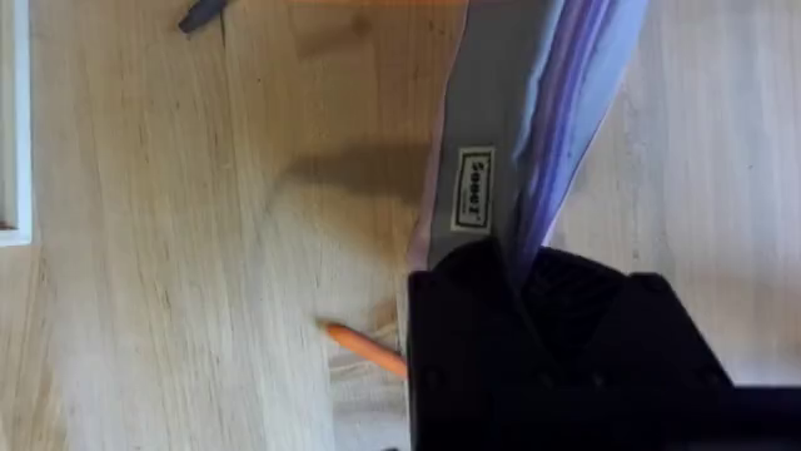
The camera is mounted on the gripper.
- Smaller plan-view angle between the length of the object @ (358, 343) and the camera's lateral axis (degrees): 25
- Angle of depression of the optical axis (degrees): 84
